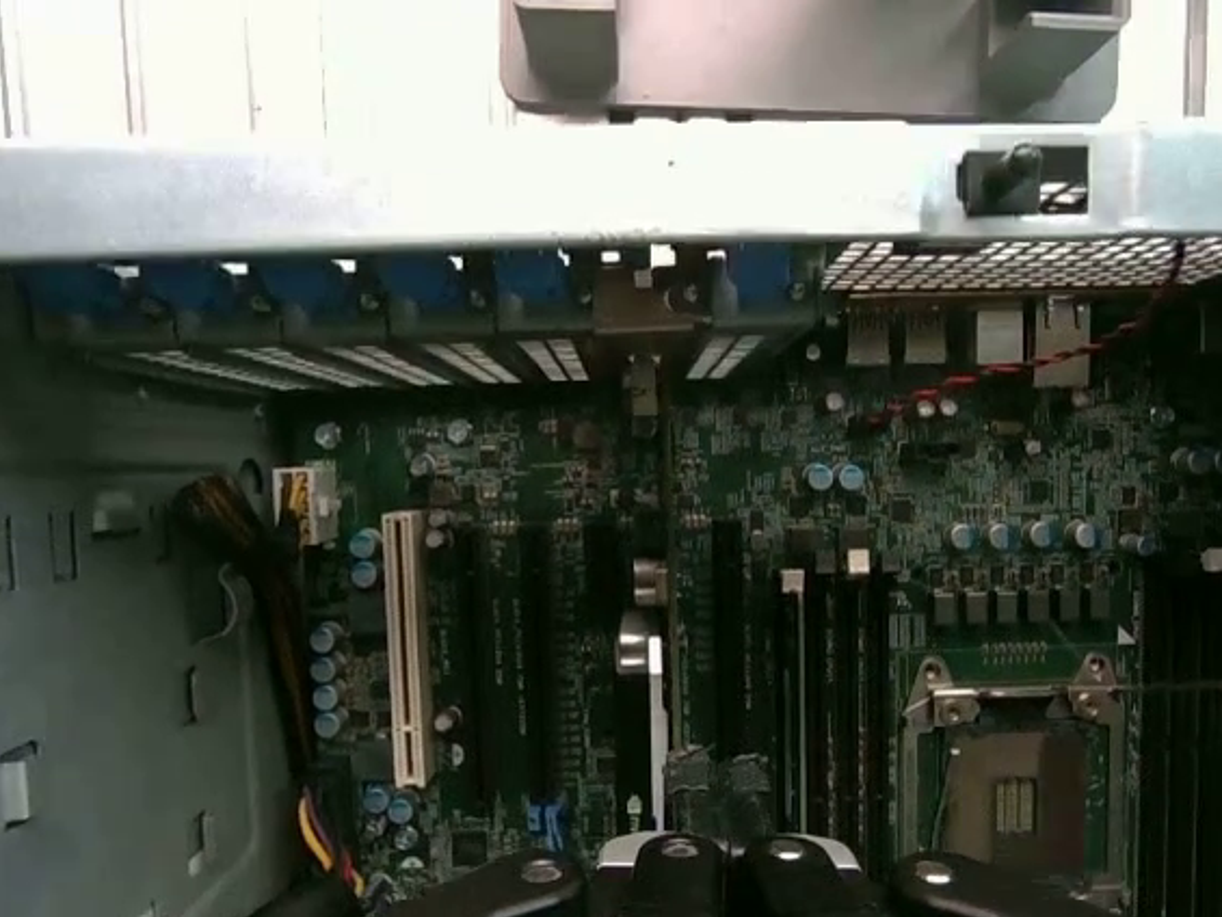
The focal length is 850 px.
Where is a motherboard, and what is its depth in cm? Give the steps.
Location: (820, 593)
Endpoints: (308, 599), (1141, 610)
Size in pixels = √((1141 − 308)² + (610 − 599)²) = 833 px
Actual size ≈ 27.4 cm
Distance = focal length × actual size / size in pixels = 850 × 27.4 / 833 = 28.0 cm
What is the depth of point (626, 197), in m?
0.122
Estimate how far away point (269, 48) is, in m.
0.280
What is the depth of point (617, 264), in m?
0.159
